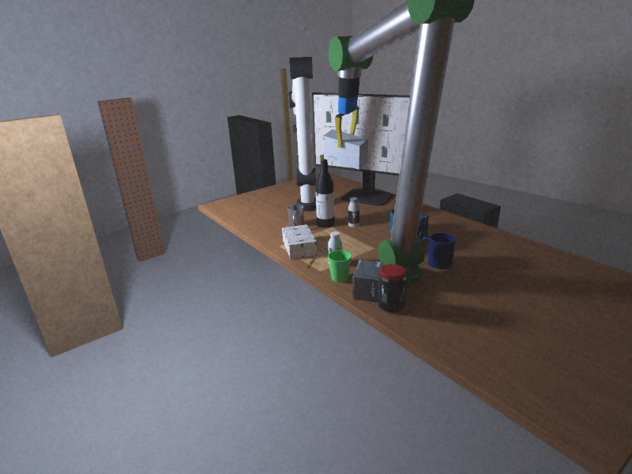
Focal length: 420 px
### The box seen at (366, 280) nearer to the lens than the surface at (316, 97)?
Yes

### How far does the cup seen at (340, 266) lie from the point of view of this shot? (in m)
1.35

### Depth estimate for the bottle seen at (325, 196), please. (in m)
1.72

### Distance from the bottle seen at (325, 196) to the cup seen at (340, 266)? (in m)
0.45

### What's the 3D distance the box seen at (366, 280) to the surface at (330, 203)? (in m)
0.56

